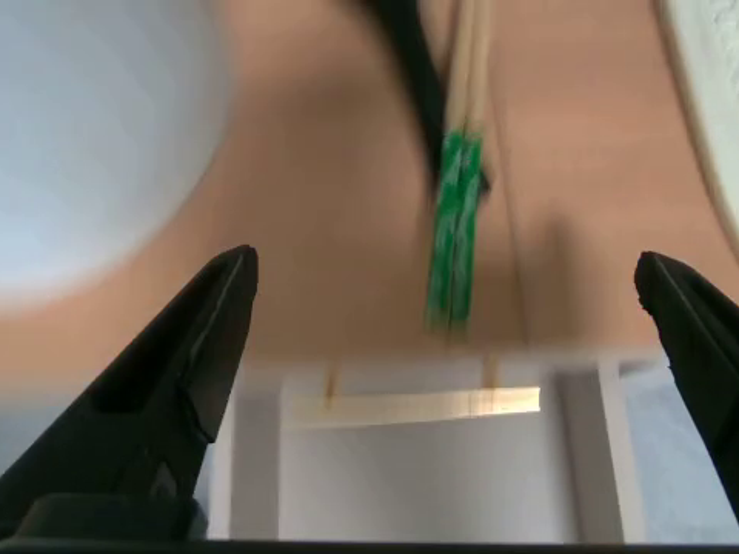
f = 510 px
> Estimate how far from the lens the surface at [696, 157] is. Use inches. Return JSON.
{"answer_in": 7.1}
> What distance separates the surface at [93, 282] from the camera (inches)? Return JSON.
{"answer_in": 7.7}
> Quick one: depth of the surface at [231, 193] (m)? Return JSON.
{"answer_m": 0.200}
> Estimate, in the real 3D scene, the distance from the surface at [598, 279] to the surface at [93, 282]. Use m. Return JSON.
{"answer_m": 0.184}
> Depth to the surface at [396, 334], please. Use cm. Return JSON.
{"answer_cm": 17.4}
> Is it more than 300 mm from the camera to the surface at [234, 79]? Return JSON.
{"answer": false}
